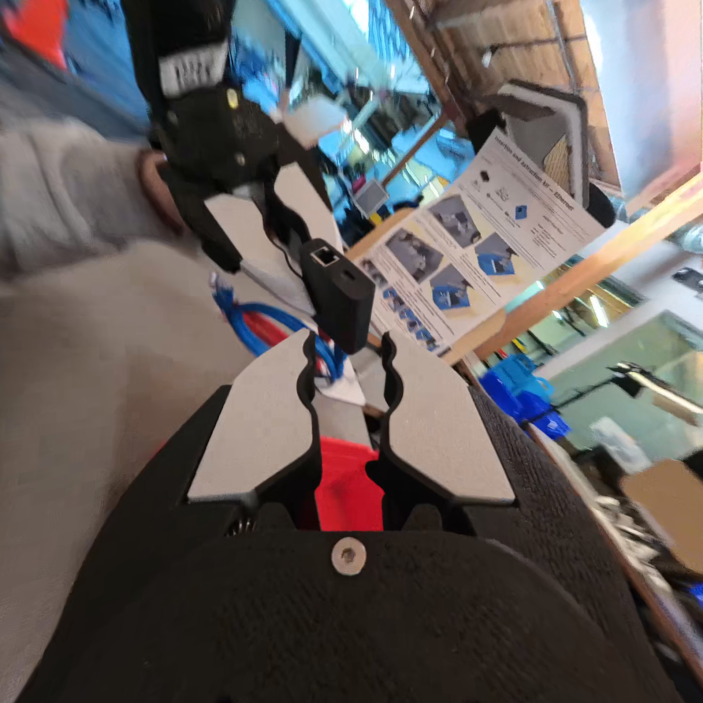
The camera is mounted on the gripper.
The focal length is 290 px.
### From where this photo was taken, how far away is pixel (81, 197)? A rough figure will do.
0.2m

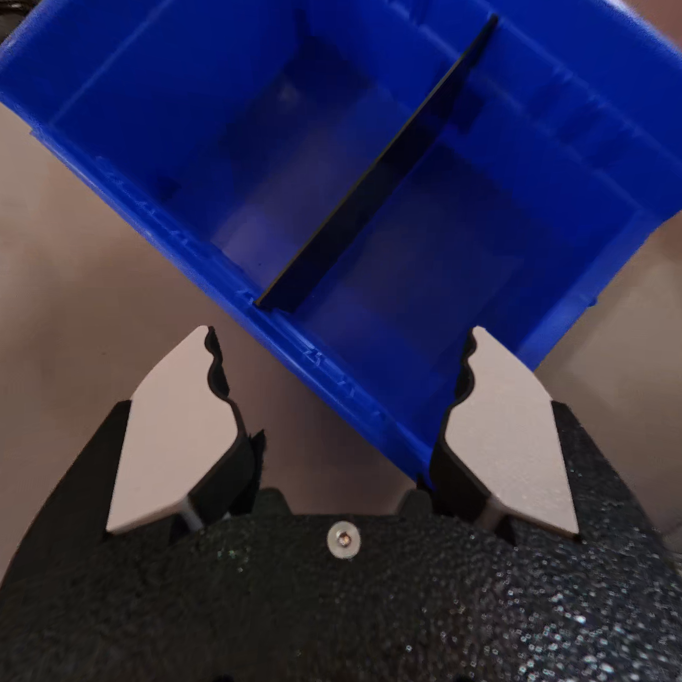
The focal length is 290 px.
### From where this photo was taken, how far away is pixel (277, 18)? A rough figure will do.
0.2m

